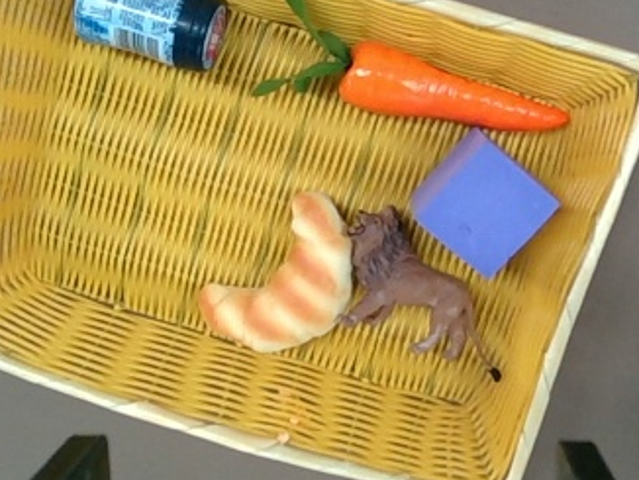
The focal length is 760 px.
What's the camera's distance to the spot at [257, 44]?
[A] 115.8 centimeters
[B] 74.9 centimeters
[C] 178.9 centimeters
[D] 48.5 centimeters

[D] 48.5 centimeters

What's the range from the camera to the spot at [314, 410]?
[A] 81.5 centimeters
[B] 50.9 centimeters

[B] 50.9 centimeters

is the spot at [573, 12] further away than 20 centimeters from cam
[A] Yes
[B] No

[A] Yes

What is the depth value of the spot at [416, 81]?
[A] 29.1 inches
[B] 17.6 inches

[B] 17.6 inches

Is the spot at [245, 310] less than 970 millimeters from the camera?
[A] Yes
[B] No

[A] Yes

